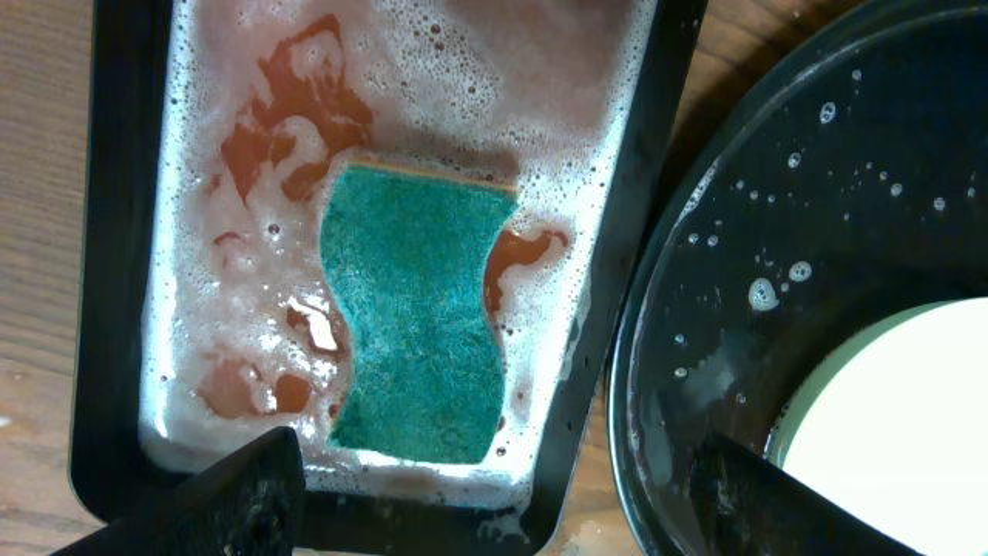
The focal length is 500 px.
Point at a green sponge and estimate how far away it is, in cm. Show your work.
Position in the image: (417, 309)
Edge pixels: (400, 458), (421, 176)
Size in pixels = sqrt((421 - 400)^2 + (458 - 176)^2) = 283 px
Physical size: about 11.5 cm
Depth = focal length * physical size / size in pixels = 500 * 11.5 / 283 = 20.3 cm
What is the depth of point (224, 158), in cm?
19.3
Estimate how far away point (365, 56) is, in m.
0.190
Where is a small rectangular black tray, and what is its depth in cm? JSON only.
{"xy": [115, 232], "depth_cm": 17.7}
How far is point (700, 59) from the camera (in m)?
0.210
